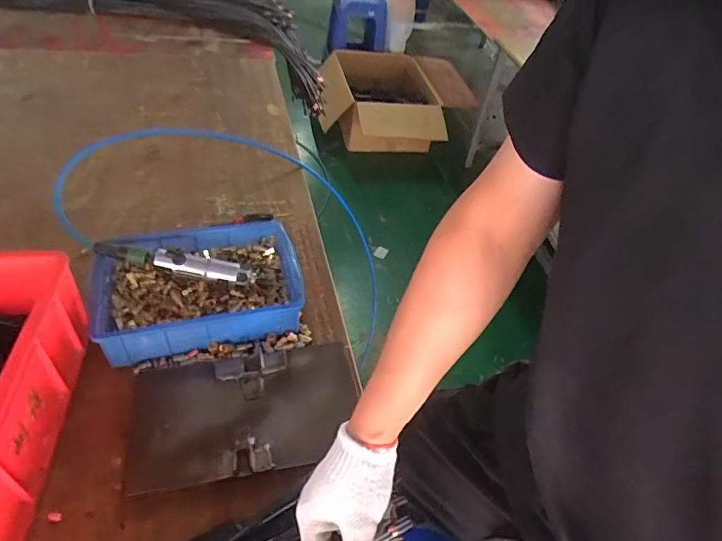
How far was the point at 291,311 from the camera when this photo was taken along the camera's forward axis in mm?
686

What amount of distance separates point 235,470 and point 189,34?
1682 mm

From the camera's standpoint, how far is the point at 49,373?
0.581 meters

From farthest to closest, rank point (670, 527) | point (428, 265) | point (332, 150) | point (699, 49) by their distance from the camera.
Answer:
1. point (332, 150)
2. point (428, 265)
3. point (670, 527)
4. point (699, 49)

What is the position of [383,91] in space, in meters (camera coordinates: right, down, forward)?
(0.127, -1.007, 2.603)

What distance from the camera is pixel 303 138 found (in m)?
2.733

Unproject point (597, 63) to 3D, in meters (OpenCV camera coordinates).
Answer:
(0.134, -0.117, 0.262)

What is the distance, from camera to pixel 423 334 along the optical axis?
43.2 cm

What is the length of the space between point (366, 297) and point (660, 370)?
1.582 metres

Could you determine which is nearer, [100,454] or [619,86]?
[619,86]

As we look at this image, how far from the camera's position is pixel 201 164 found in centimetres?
106.4

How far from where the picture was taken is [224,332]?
0.679 meters

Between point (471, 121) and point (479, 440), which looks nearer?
point (479, 440)

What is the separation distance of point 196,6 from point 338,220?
3.332 ft

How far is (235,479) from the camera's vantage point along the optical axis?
0.563 meters

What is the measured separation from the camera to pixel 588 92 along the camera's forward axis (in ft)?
0.893

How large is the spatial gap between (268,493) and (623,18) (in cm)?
55.2

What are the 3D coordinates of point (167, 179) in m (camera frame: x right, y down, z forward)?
(-0.430, -0.202, 1.027)

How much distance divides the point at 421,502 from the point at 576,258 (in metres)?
0.485

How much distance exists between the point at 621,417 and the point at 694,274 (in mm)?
107

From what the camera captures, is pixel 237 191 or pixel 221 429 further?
pixel 237 191

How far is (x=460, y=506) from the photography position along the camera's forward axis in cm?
58.7

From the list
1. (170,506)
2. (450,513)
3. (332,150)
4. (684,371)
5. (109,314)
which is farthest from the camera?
(332,150)
